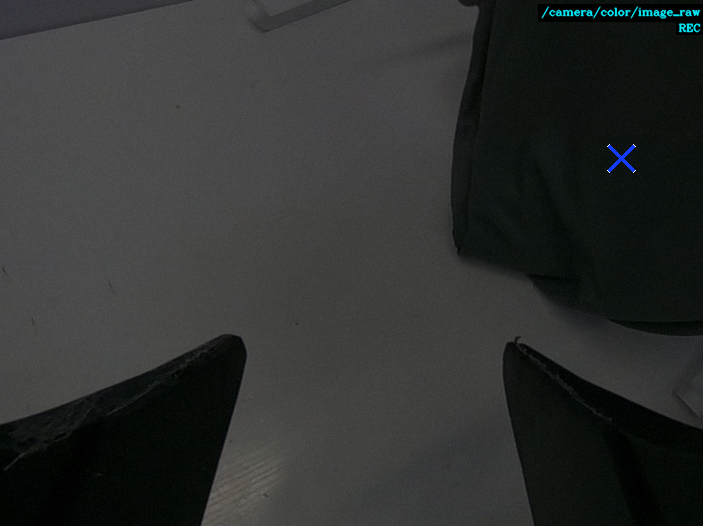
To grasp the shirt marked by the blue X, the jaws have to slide right.
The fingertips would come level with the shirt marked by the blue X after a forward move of 188 mm.
